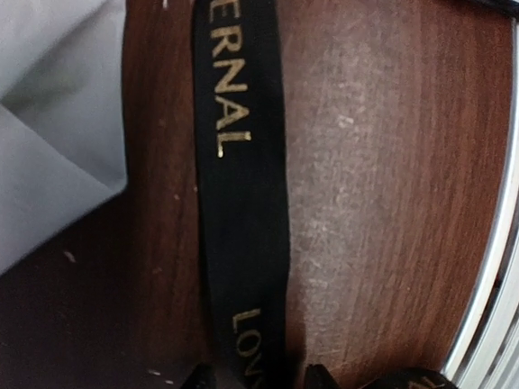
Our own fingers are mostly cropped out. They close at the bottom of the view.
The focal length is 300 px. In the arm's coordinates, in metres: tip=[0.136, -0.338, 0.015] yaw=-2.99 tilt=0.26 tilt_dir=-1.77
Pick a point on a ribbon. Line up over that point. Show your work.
Ribbon: pixel (241, 222)
Going straight down, the gripper lands at: (259, 370)
Error right in the picture: about -0.005 m
Error up in the picture: about 0.052 m
Picture right, in the arm's axes = (cos(yaw), sin(yaw)) = (cos(-2.99), sin(-2.99)) = (-0.989, -0.151)
Picture up, in the arm's axes = (-sin(yaw), cos(yaw)) = (0.151, -0.989)
Move = error right * picture right + error up * picture up = -0.005 * (-0.989, -0.151) + 0.052 * (0.151, -0.989) = (0.013, -0.051) m
Goal = tip + move = (0.136, -0.338) + (0.013, -0.051) = (0.149, -0.389) m
Distance to move = sqrt(0.013^2 + (-0.051)^2) = 0.053 m
Lined up before moving (within 0.02 m)? 0.053 >= 0.02, so no
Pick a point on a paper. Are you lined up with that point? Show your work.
Paper: pixel (34, 104)
Going straight down, the gripper lands at: (259, 370)
Error right in the picture: about -0.070 m
Error up in the picture: about 0.092 m
Picture right, in the arm's axes = (cos(yaw), sin(yaw)) = (cos(-2.99), sin(-2.99)) = (-0.989, -0.151)
Picture up, in the arm's axes = (-sin(yaw), cos(yaw)) = (0.151, -0.989)
Move = error right * picture right + error up * picture up = -0.070 * (-0.989, -0.151) + 0.092 * (0.151, -0.989) = (0.083, -0.080) m
Goal = tip + move = (0.136, -0.338) + (0.083, -0.080) = (0.219, -0.418) m
Distance to move = sqrt(0.083^2 + (-0.080)^2) = 0.115 m
Lined up (within 0.02 m)? 0.115 >= 0.02, so no
